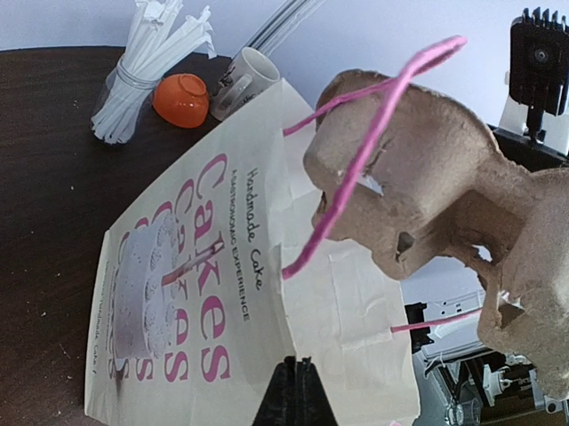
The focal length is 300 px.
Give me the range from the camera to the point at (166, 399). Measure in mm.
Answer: 141 mm
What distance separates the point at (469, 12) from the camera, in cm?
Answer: 45.5 cm
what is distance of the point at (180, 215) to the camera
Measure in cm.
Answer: 18.3 cm
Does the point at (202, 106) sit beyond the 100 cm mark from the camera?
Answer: No
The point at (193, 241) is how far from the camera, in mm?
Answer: 165 mm
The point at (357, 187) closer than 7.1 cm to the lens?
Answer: No
